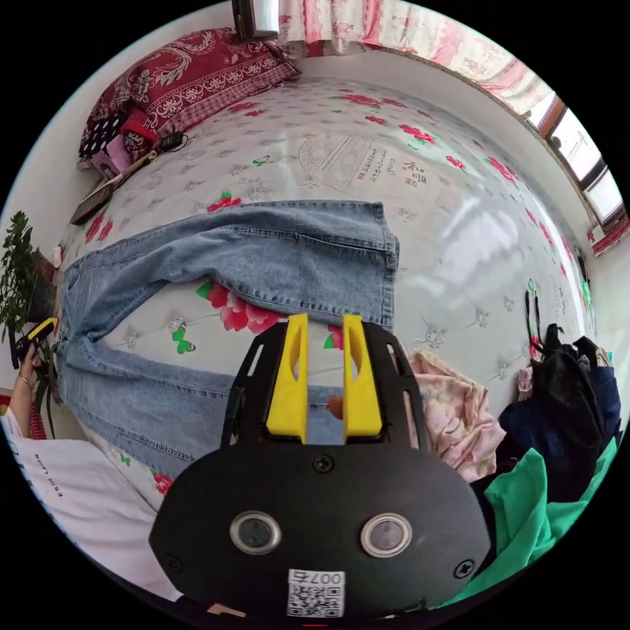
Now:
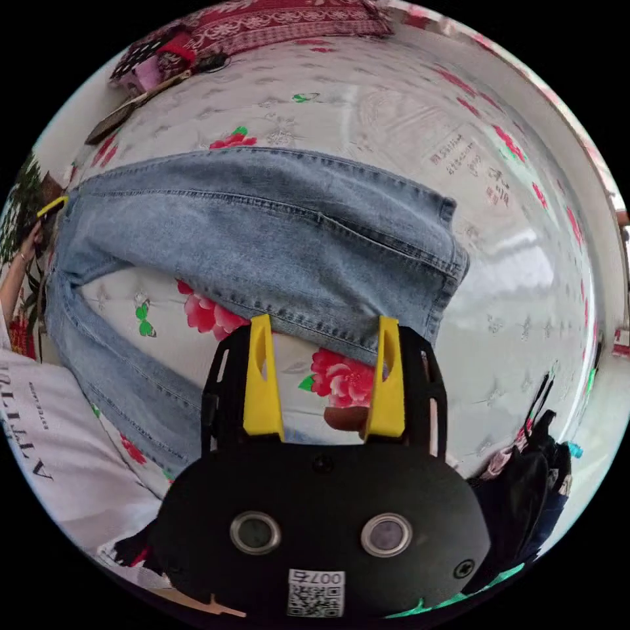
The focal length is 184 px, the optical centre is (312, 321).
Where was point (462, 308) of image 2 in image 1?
[408, 261]
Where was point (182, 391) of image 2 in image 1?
[226, 385]
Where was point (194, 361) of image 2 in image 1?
[234, 354]
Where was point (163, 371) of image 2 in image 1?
[206, 375]
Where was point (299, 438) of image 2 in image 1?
[331, 388]
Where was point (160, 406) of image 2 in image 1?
[205, 411]
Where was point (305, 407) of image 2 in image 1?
[327, 359]
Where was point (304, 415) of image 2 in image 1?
[328, 365]
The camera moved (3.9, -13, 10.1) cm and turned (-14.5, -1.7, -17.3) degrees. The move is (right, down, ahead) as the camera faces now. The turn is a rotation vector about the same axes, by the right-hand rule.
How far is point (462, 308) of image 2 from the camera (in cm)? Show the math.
In image 1: (408, 261)
Lens distortion: too large to triangulate
Depth by eye ≈ 23.1 cm
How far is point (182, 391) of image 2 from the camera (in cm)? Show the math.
In image 1: (226, 385)
Lens distortion: too large to triangulate
Depth by eye ≈ 25.2 cm
